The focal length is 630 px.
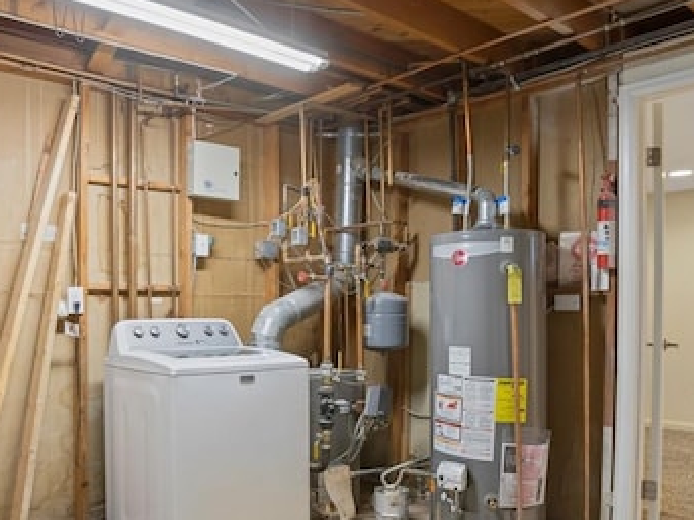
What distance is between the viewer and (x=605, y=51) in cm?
347

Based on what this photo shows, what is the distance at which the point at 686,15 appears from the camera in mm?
3509

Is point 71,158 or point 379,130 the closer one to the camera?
point 71,158

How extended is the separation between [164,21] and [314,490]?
8.34 ft

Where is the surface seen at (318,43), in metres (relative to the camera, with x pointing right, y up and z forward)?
(-0.17, 1.12, 3.40)

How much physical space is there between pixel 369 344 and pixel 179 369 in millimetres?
1468

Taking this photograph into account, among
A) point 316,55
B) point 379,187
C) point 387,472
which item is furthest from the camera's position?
point 379,187

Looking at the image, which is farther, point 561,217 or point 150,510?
point 561,217

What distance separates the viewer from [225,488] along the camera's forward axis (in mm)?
2714

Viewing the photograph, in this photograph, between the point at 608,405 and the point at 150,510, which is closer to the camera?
the point at 150,510

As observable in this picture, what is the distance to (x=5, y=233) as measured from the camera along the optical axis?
300 cm

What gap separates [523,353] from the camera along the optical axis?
3241 mm

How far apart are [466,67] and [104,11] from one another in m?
2.11

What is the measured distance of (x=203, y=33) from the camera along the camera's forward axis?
2.66 m

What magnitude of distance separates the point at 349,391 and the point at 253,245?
1.17 m

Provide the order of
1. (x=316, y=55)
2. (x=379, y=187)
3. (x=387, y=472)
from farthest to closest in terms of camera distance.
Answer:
(x=379, y=187)
(x=387, y=472)
(x=316, y=55)

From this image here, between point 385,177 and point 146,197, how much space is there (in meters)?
1.56

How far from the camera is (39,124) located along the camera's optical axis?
10.4 ft

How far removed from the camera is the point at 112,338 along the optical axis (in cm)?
311

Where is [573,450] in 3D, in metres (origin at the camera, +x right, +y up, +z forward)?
(1.17, -1.02, 3.56)

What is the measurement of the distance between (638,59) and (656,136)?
419mm

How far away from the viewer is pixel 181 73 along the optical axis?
3.71 metres

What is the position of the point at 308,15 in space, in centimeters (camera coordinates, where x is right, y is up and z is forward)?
(-22, 123, 331)
